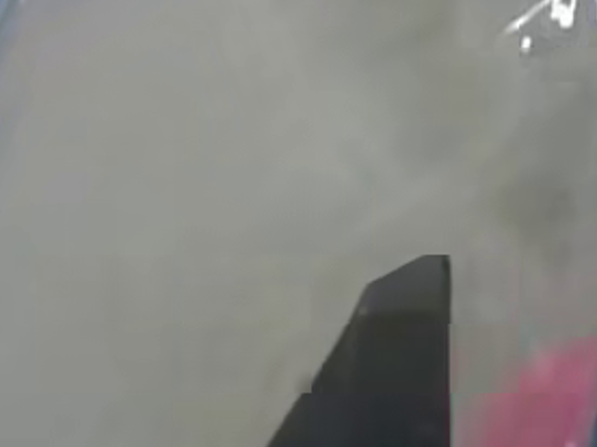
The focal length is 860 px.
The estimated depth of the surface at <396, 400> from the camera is 0.07 m.
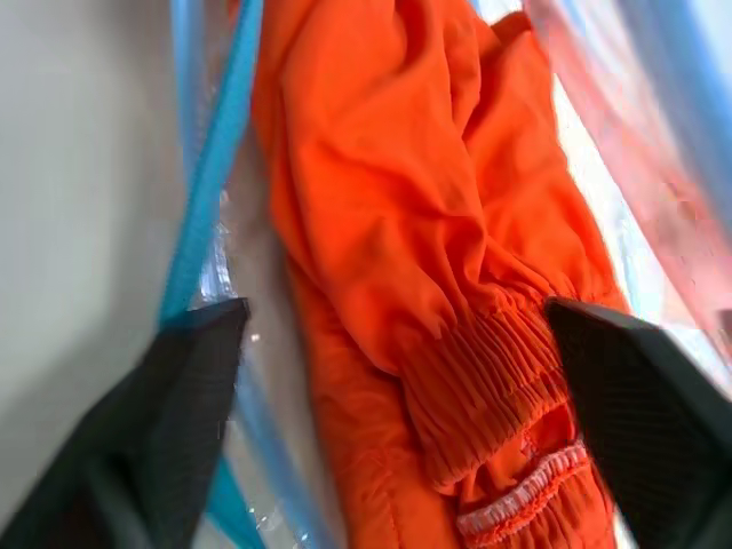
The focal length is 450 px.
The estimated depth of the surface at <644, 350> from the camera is 0.07 m.
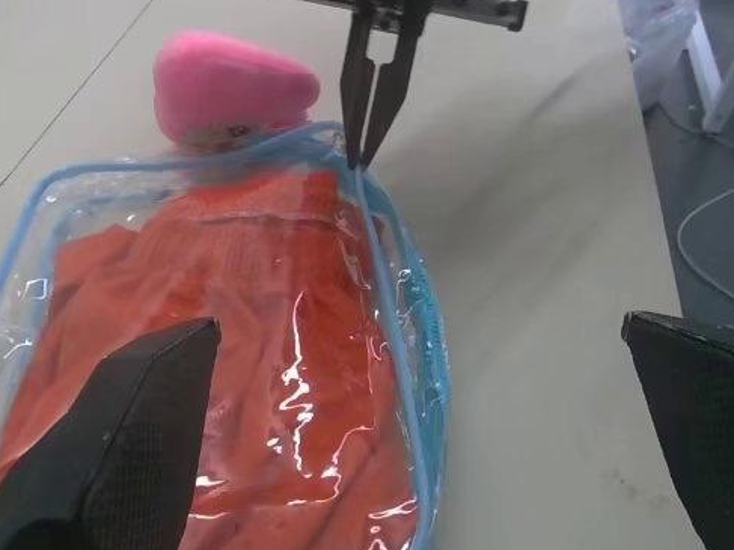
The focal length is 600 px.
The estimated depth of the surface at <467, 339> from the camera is 0.27 m.
